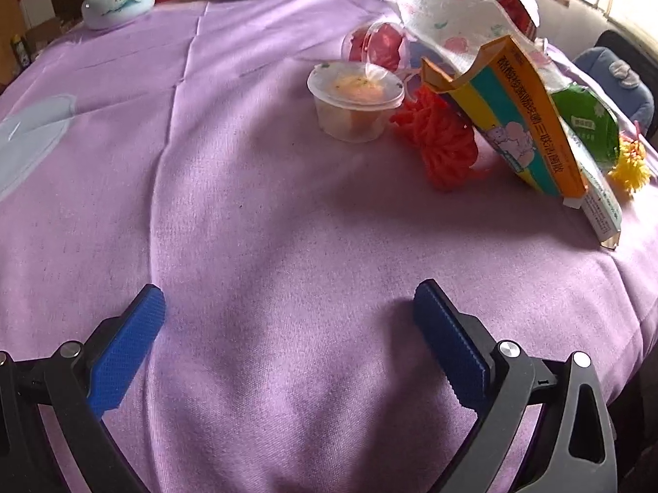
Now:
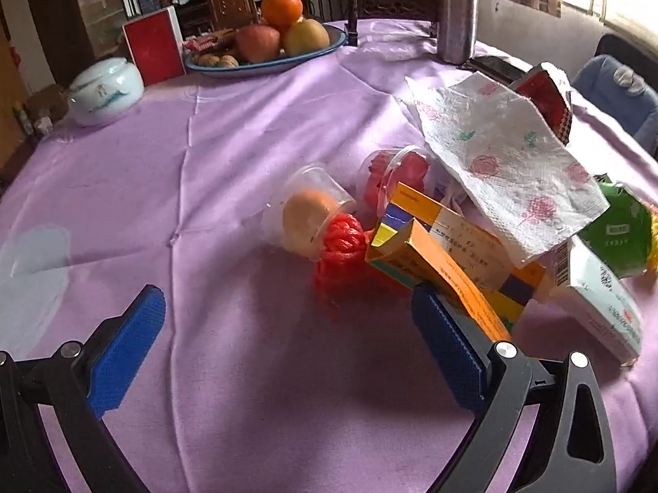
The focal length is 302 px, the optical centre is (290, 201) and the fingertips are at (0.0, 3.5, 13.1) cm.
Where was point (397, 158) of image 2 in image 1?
[374, 26]
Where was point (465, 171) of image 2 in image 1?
[439, 46]
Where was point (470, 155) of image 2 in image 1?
[443, 38]
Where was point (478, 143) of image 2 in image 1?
[450, 29]
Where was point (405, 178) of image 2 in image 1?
[382, 45]
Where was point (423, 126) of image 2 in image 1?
[403, 17]
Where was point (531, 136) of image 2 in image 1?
[496, 28]
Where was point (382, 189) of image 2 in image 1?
[363, 50]
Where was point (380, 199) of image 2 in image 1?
[361, 54]
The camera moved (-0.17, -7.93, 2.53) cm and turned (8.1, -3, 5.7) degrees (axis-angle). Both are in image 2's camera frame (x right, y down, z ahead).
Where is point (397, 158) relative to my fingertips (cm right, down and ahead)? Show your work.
Same point in image 1: (374, 26)
Lens distortion: too large to triangulate
Depth ≈ 16.9 cm
Right of the camera ≈ 6.3 cm
Down from the camera ≈ -2.6 cm
From the fingertips = (right, down, depth) - fingertips = (6.3, -2.6, 16.9) - (0.0, 3.5, 13.1) = (6.3, -6.1, 3.8) cm
Between the fingers? no
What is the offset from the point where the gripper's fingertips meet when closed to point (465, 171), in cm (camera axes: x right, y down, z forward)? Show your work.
Same point in image 1: (439, 46)
Lens distortion: too large to triangulate
Depth ≈ 15.6 cm
Right of the camera ≈ 10.3 cm
Down from the camera ≈ -1.8 cm
From the fingertips = (right, down, depth) - fingertips = (10.3, -1.8, 15.6) - (0.0, 3.5, 13.1) = (10.3, -5.3, 2.5) cm
Between the fingers? no
